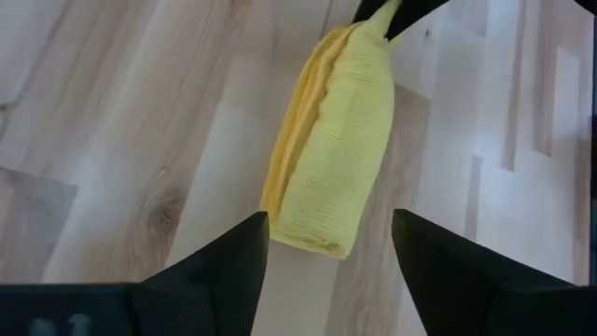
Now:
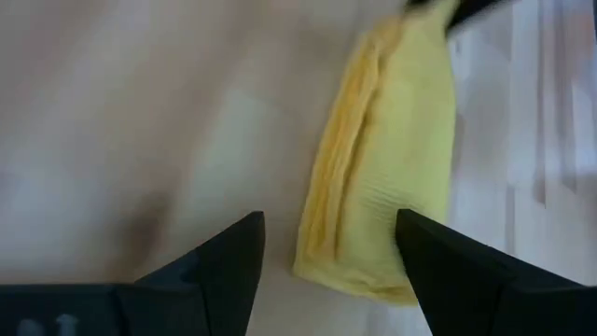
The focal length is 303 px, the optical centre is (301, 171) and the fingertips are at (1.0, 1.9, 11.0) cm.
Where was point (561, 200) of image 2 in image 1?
[531, 164]
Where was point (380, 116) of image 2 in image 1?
[324, 111]
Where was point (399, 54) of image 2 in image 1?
[344, 58]
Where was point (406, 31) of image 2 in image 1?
[350, 38]
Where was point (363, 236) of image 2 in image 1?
[308, 206]
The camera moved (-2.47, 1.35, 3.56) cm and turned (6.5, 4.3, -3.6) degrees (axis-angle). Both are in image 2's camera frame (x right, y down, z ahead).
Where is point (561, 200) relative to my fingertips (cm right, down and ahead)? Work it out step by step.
In image 1: (531, 164)
Lens distortion: small
Without the rotation = (531, 164) rotated by (-6.5, -4.3, 3.6) degrees = (497, 211)
Parallax in x = 497 − 561 = -64 px
Pixels from centre = 497 − 301 = 196 px
Depth = (focal length × move right − pixels from centre × move ahead) ÷ parallax = (303 × (-2.47) − 196 × 3.56) ÷ (-64) = (-748.41 − 697.76) ÷ (-64) = -1446.17 ÷ (-64) = 22.6 cm
Right of the camera ≈ 19.7 cm
Down from the camera ≈ 2.2 cm
From the fingertips = (right, down, depth) − fingertips = (19.7, 2.2, 22.6) − (1.0, 1.9, 11.0) = (18.7, 0.3, 11.6) cm
Between the fingers? no
